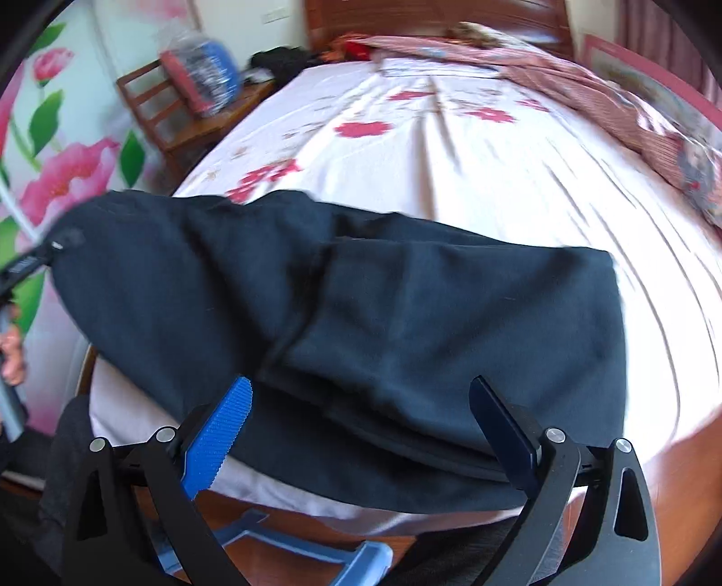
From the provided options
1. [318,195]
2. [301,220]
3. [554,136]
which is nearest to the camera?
[301,220]

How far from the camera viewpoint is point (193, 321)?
212 mm

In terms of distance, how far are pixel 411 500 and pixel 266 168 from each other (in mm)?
450

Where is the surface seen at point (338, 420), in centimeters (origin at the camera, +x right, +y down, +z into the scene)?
(-1.4, 7.4, 16.0)

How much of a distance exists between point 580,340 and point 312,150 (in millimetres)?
424

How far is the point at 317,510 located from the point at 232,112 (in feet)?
4.078

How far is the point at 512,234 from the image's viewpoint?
0.251 m

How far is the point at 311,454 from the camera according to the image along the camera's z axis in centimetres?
16.0

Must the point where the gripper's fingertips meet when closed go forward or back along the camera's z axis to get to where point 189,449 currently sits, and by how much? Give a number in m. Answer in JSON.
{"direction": "back", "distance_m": 0.070}

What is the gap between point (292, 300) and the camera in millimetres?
202

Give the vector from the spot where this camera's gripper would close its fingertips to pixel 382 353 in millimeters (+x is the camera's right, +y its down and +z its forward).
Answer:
(12, -4, 42)

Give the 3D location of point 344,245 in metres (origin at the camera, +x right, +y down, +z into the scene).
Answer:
(-0.012, -0.040, 0.204)

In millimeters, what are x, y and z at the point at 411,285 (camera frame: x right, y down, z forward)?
(35, -10, 190)

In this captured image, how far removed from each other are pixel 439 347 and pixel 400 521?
5.60 inches

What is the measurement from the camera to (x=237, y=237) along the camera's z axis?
223mm

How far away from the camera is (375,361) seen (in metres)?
0.168

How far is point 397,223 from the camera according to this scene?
0.815ft

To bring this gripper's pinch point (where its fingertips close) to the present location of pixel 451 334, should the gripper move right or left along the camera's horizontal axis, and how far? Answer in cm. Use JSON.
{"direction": "right", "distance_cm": 5.9}

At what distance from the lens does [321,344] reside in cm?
17.3

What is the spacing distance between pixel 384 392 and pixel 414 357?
3.2 cm

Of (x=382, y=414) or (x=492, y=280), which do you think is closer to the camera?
(x=382, y=414)

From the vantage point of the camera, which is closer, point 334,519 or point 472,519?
point 472,519

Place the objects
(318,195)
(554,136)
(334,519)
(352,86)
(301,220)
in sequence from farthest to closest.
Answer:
(352,86) > (554,136) > (318,195) > (301,220) > (334,519)

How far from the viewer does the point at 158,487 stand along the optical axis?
0.042 m

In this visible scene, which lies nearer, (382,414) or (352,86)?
(382,414)

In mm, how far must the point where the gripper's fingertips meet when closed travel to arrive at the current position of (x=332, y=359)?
41

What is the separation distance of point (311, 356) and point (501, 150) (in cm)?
40.5
